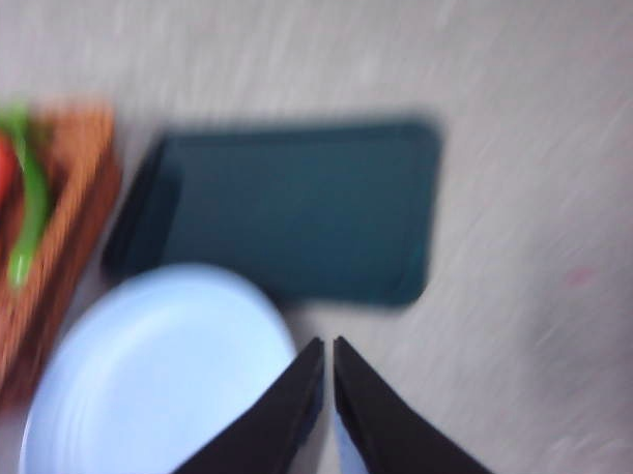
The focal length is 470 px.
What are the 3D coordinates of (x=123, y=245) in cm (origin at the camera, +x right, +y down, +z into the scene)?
(-16.1, 0.7, 39.8)

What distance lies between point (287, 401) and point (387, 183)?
268 millimetres

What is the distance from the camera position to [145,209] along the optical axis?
409mm

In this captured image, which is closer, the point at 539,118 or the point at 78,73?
the point at 539,118

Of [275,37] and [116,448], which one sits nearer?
[116,448]

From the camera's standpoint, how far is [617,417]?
0.773 ft

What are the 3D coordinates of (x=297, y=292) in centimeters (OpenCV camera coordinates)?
(-1.3, 3.8, 32.3)

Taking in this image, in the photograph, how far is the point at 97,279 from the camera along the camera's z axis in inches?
15.54

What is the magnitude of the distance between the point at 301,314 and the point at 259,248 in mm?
62

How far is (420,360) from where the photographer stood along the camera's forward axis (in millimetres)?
281

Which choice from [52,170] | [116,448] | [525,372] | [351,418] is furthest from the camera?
[52,170]

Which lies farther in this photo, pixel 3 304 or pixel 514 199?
pixel 3 304

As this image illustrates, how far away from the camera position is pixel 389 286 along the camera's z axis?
11.96 inches

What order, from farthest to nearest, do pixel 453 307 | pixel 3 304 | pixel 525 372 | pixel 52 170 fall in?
1. pixel 52 170
2. pixel 3 304
3. pixel 453 307
4. pixel 525 372

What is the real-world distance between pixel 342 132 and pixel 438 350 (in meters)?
0.186

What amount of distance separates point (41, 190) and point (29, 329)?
0.132 metres

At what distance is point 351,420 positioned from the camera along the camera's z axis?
0.272 feet

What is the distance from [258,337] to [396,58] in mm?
259

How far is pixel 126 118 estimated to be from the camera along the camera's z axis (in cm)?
48.3

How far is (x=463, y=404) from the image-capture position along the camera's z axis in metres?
0.262

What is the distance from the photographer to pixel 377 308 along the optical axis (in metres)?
0.303

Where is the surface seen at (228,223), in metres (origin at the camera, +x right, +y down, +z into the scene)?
(-0.069, -0.011, 0.370)

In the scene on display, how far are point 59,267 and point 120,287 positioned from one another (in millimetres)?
46
